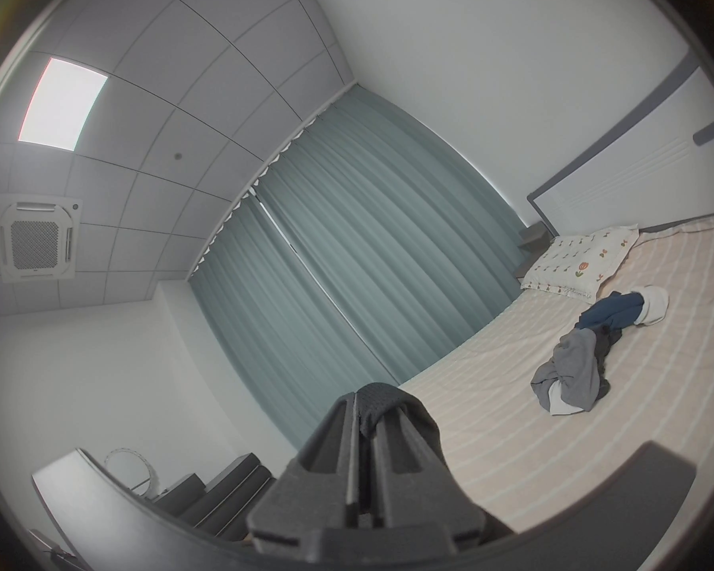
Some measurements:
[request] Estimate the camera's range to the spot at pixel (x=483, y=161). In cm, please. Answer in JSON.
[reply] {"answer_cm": 127.8}
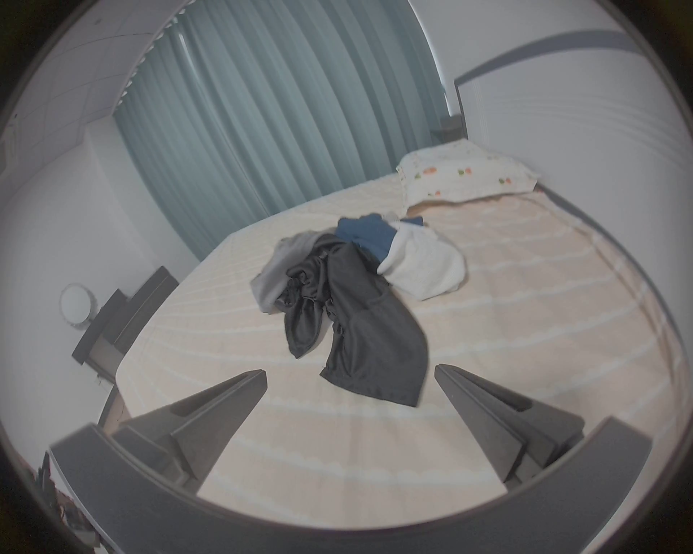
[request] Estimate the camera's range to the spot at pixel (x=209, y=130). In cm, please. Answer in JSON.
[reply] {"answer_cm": 115.3}
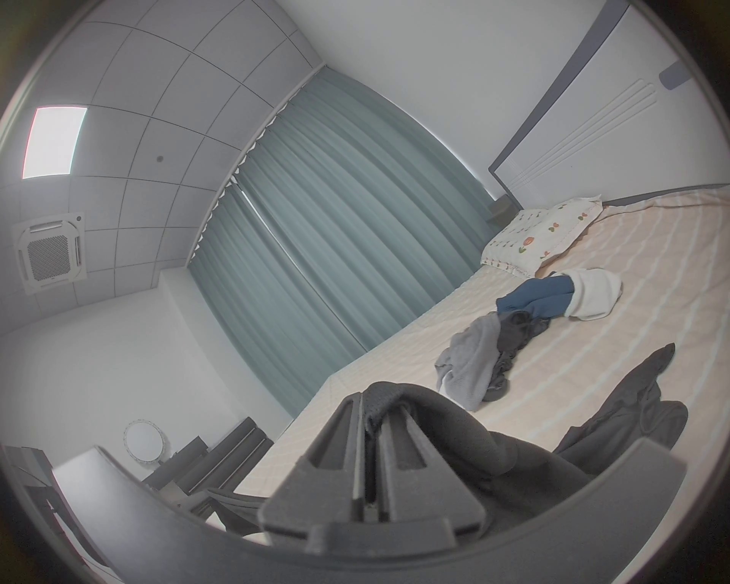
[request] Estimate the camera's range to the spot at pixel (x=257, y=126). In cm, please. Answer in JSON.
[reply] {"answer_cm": 159.5}
